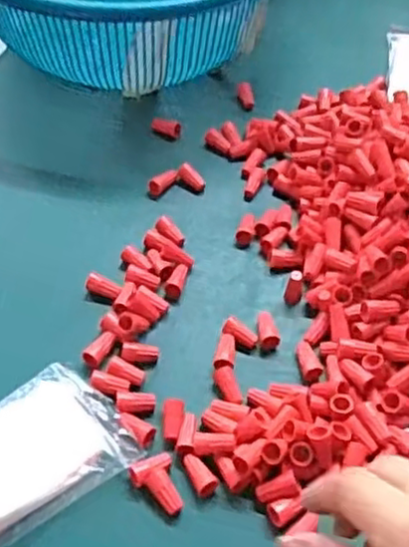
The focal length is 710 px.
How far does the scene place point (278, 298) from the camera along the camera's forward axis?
0.456m

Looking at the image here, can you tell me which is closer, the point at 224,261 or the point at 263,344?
the point at 263,344

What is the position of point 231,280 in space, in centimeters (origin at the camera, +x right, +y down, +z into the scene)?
(1.7, 0.4, 46.3)

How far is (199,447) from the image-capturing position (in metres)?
0.381

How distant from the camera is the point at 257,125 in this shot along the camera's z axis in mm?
535

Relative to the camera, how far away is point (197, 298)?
17.88 inches

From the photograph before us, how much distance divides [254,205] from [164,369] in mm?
145

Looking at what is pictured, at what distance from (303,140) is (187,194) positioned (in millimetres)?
93

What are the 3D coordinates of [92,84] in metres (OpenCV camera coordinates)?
(-0.091, -0.154, 0.578)

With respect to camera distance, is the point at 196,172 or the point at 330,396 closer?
the point at 330,396

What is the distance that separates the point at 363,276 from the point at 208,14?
25.1 cm

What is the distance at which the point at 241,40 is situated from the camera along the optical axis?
22.45 inches

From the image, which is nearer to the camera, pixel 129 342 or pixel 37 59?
pixel 129 342

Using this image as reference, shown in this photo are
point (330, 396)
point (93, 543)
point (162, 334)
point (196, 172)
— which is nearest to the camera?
point (93, 543)

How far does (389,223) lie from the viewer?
445 millimetres

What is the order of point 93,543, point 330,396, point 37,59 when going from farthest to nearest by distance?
point 37,59, point 330,396, point 93,543

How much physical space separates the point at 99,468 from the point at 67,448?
2.0cm

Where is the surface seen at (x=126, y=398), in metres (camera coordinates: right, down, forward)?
(-0.043, 0.069, 0.396)

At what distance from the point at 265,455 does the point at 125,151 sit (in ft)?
0.888

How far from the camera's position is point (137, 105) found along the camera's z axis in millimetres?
572

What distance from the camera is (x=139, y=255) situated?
0.462 metres

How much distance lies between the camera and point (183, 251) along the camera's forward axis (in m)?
0.466

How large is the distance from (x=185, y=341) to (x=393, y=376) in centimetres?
12.4
